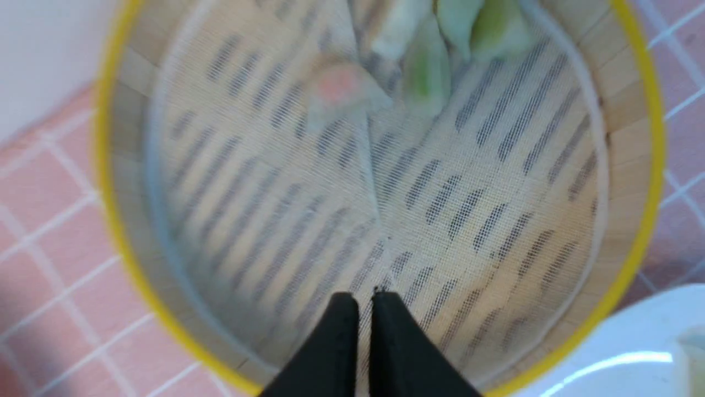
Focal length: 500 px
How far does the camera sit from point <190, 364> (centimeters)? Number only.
28.9
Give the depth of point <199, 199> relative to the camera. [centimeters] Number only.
26.0
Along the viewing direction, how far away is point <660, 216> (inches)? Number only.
11.2
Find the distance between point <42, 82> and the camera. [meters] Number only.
0.266
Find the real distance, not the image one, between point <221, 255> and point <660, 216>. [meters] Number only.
0.246
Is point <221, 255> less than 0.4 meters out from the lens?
Yes
